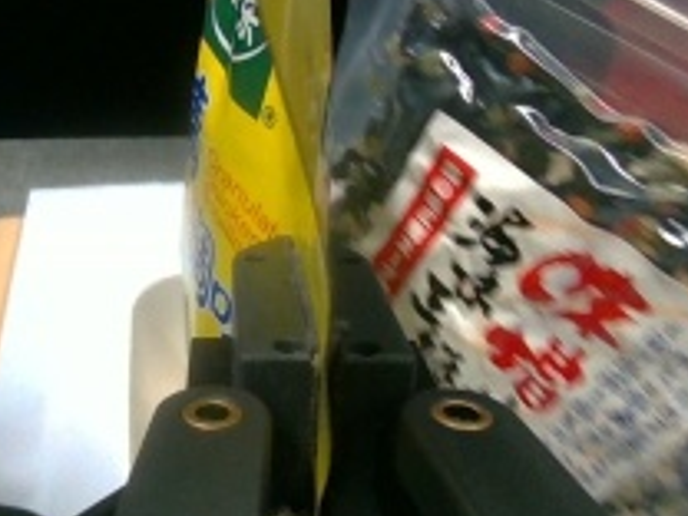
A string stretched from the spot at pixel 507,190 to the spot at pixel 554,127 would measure 1.9 centimeters.
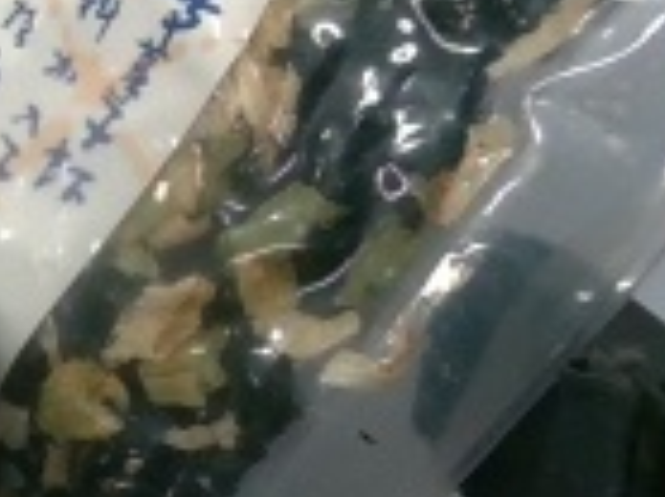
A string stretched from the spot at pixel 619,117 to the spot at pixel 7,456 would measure 5.6 centimeters.
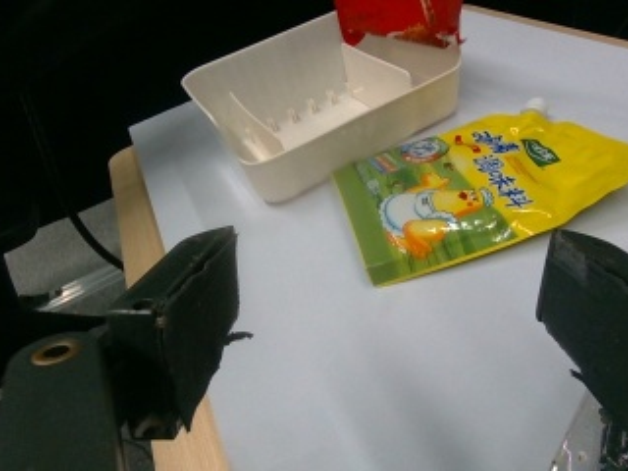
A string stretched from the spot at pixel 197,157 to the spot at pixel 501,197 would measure 32.4 centimeters.
